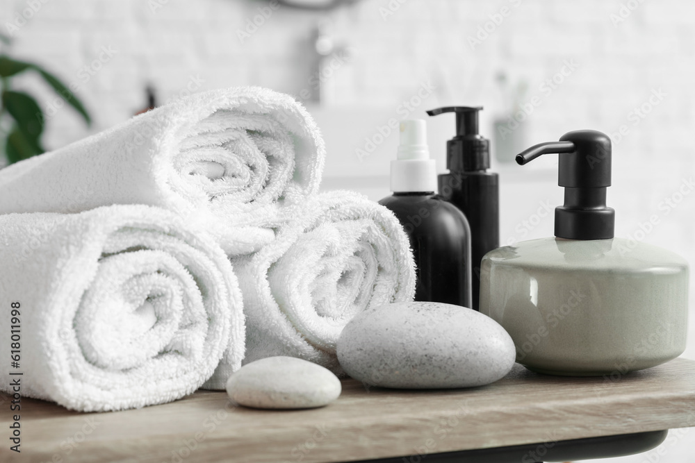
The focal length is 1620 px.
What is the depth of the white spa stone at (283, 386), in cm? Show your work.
Endpoints: (226, 382), (341, 382)
Real span ~ 6.2 cm
Apparent span = 341 - 226 = 115 px
Distance = focal length * real span / apparent span = 1620 * 6.2 / 115 = 87.3 cm
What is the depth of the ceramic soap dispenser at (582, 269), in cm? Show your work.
Endpoints: (582, 130), (582, 375)
Real span ~ 14.0 cm
Apparent span = 375 - 130 = 245 px
Distance = focal length * real span / apparent span = 1620 * 14.0 / 245 = 92.6 cm
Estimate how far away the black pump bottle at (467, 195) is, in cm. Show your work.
Endpoints: (449, 105), (477, 308)
Real span ~ 13.5 cm
Apparent span = sqrt((477 - 449)**2 + (308 - 105)**2) = 205 px
Distance = focal length * real span / apparent span = 1620 * 13.5 / 205 = 106.7 cm
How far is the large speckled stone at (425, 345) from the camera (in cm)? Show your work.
Endpoints: (336, 345), (515, 345)
Real span ~ 9.9 cm
Apparent span = 515 - 336 = 179 px
Distance = focal length * real span / apparent span = 1620 * 9.9 / 179 = 89.6 cm
